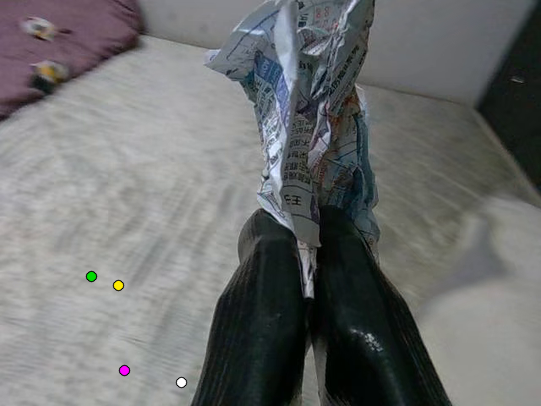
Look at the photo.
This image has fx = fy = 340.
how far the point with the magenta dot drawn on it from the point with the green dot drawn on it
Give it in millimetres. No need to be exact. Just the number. 148
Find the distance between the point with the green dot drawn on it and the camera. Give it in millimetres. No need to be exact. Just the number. 479
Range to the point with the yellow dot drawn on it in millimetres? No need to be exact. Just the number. 474
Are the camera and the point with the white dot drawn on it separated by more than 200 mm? Yep
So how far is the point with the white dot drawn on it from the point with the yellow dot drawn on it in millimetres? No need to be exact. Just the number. 163
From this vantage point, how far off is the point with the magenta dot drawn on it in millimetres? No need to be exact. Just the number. 393
